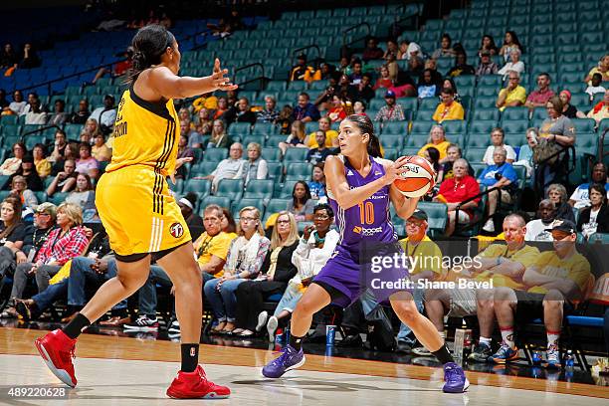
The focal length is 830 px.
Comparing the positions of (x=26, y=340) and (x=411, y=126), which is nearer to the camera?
(x=26, y=340)

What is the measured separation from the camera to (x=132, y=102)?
4.24 meters

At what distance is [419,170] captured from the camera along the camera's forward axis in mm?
4965

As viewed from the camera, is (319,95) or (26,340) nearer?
(26,340)

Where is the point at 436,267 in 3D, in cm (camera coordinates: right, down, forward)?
(118, 57, 739)

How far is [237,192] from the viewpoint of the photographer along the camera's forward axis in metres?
11.3

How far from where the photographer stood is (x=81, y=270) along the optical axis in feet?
28.4

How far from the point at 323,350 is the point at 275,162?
5.06m

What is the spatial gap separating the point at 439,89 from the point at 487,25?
263 cm

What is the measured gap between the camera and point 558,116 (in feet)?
33.1

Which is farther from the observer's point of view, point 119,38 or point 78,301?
point 119,38

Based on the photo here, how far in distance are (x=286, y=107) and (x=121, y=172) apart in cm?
913

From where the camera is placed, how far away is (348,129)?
5.07m

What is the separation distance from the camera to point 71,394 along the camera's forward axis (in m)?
4.02

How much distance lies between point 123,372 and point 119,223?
3.90 feet

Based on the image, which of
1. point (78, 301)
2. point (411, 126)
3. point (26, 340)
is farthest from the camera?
point (411, 126)

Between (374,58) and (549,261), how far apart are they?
857 cm

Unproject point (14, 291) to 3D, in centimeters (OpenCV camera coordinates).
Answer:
(-320, 97, 914)

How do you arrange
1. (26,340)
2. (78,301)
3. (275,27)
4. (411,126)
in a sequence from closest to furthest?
1. (26,340)
2. (78,301)
3. (411,126)
4. (275,27)

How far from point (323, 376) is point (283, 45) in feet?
41.1

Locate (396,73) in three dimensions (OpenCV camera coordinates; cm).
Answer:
(150, -211, 1349)

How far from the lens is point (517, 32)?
47.1 ft

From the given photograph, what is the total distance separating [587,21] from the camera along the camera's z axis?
1379 centimetres
